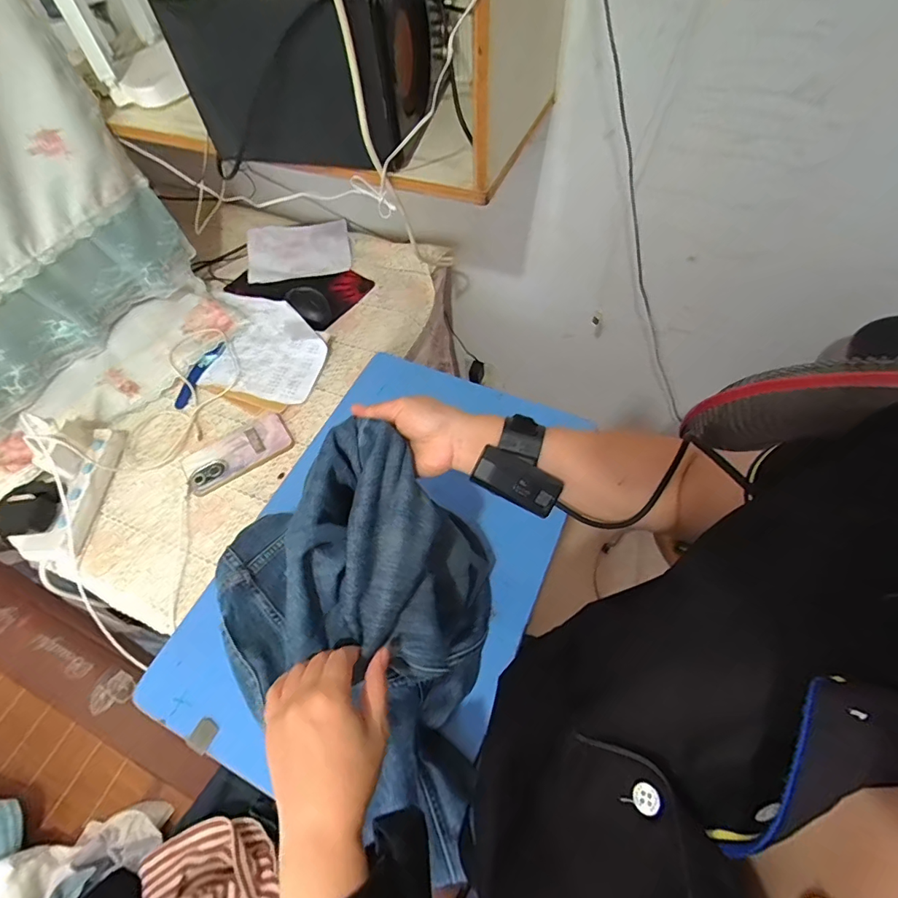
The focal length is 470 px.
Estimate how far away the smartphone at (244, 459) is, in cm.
74.6
